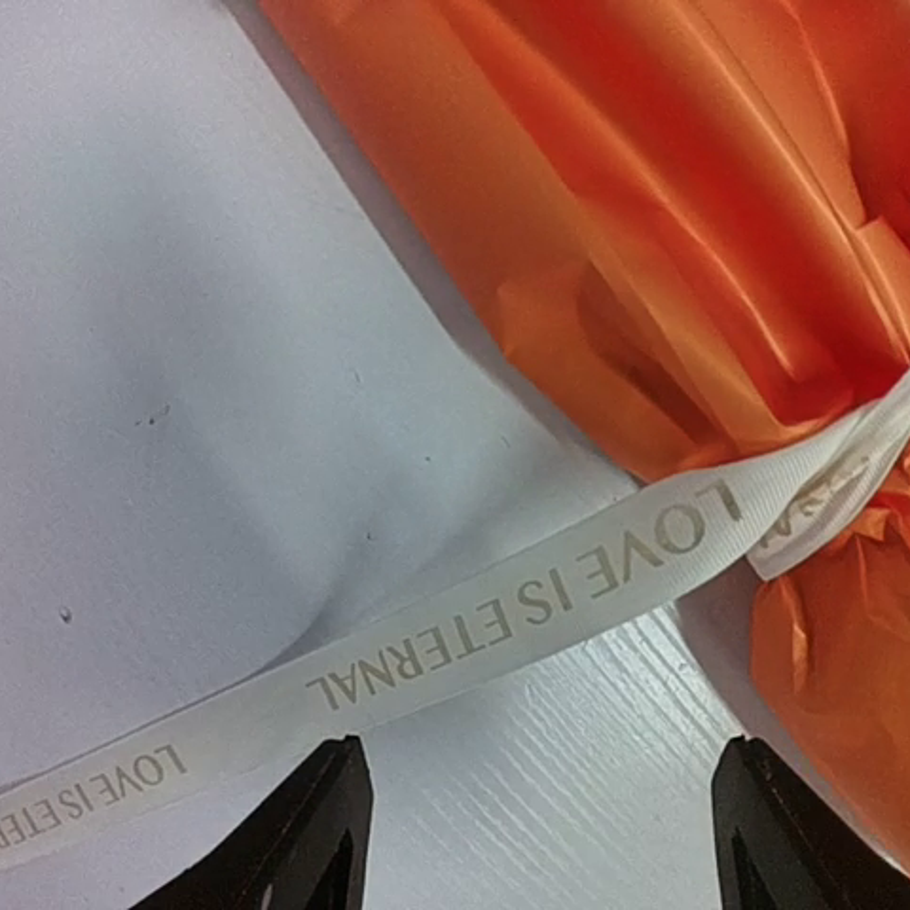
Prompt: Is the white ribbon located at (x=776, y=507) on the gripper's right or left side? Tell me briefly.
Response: Going by the photo, right.

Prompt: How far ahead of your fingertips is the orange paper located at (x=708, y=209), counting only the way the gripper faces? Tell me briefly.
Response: About 0.054 m.

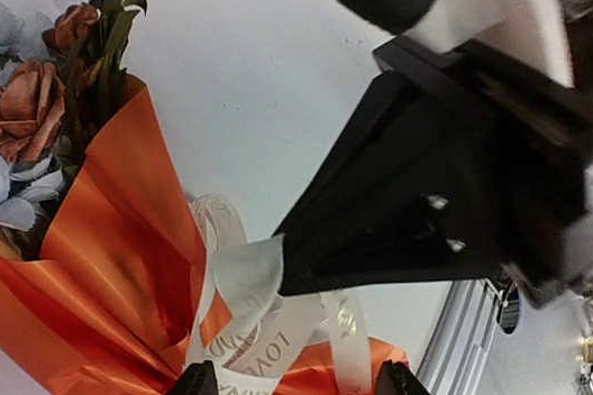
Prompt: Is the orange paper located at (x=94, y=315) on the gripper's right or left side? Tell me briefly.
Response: Going by the photo, left.

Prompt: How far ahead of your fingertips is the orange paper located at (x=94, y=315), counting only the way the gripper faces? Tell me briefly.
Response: About 0.046 m.

